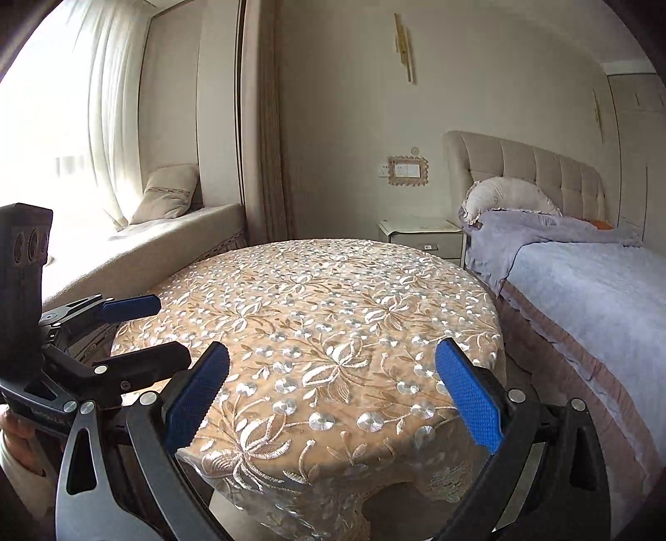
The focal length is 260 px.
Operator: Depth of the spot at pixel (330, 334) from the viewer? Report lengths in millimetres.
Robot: Maybe 353 mm.
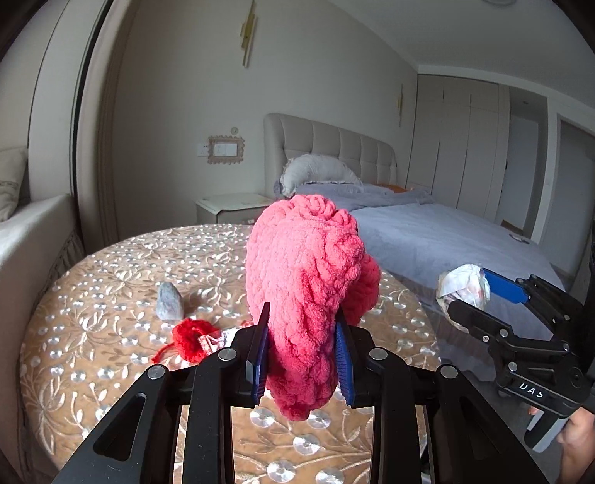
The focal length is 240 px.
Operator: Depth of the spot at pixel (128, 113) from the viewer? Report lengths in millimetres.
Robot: Maybe 958 mm.
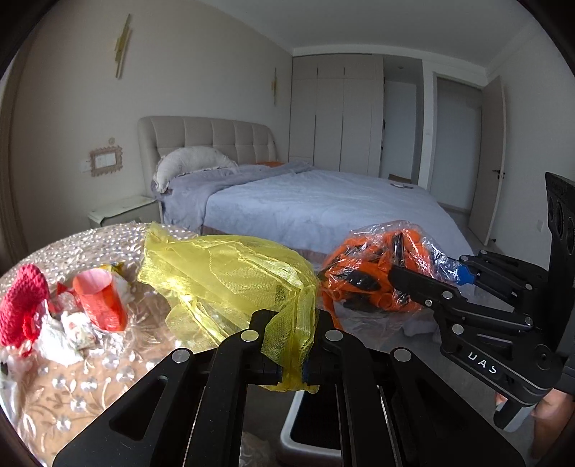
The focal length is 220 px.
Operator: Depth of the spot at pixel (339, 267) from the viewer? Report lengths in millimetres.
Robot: Maybe 148 mm.
